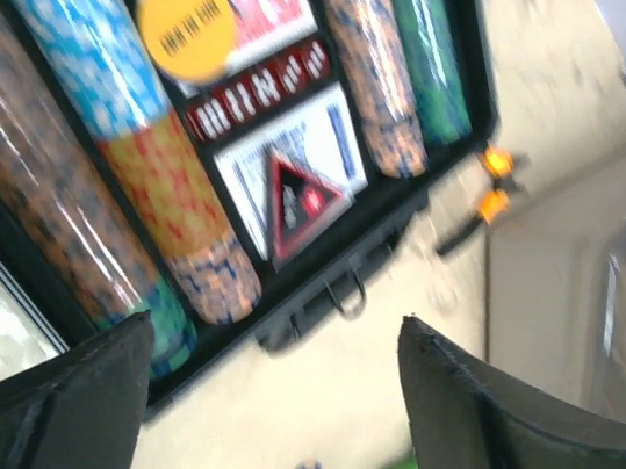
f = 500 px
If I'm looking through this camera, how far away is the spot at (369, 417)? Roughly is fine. Around 44 cm.
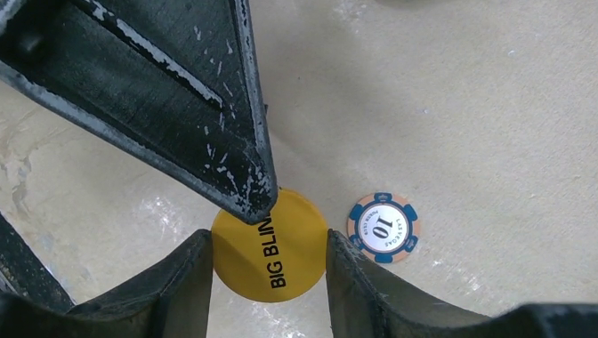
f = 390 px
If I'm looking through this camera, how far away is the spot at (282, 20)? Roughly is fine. Around 24 cm.
